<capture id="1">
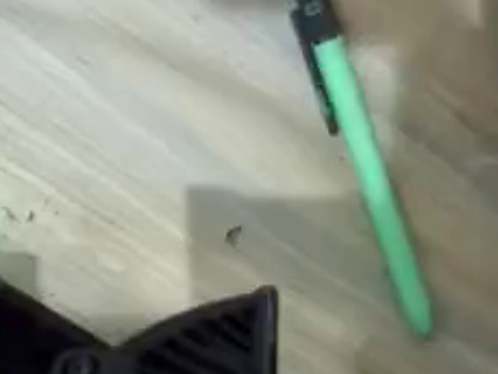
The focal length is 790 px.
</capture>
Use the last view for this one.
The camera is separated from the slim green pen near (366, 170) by 0.280 metres.
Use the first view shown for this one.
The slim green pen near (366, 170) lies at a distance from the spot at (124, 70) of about 0.092 metres.
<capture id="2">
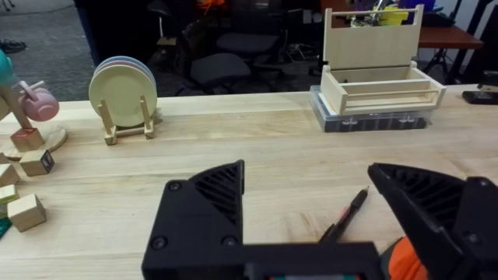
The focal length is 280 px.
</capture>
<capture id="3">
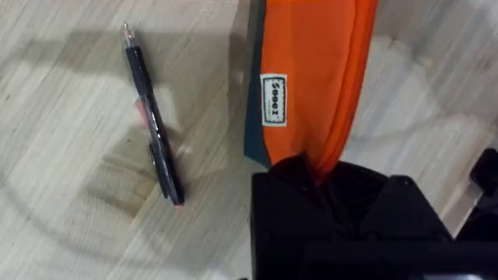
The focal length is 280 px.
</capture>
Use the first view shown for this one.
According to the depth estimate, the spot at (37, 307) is 0.304 metres from the camera.
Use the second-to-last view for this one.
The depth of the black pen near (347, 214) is 0.364 metres.
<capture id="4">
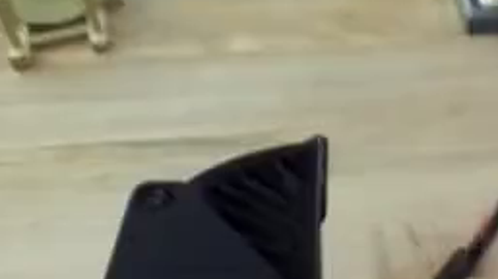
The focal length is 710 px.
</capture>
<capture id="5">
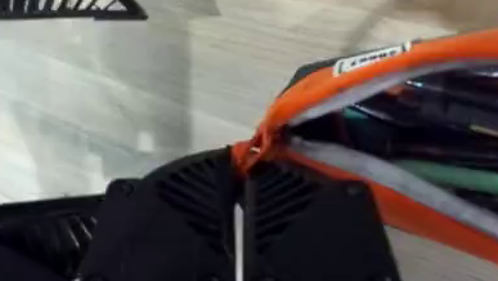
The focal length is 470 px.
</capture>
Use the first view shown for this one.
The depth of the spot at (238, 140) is 0.289 metres.
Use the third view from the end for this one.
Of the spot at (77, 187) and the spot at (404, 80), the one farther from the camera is the spot at (404, 80).
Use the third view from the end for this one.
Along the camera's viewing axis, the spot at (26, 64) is 0.196 metres out.
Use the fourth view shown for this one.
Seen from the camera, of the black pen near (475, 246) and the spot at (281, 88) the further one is the spot at (281, 88).
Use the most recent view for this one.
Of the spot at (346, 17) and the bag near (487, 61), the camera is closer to the bag near (487, 61).
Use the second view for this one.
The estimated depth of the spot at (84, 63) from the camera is 2.916 metres.
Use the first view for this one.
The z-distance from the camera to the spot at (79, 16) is 0.283 metres.
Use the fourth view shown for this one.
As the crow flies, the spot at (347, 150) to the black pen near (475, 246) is 0.123 metres.
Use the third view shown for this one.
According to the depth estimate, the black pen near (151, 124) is 0.221 metres from the camera.
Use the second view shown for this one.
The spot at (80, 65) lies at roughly 2.879 metres from the camera.
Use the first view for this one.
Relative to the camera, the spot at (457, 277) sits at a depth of 0.293 metres.
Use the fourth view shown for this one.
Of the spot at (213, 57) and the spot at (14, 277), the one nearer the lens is the spot at (14, 277).
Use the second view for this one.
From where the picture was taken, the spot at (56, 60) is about 3.015 metres away.
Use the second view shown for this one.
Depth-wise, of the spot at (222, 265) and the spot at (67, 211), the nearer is the spot at (222, 265).
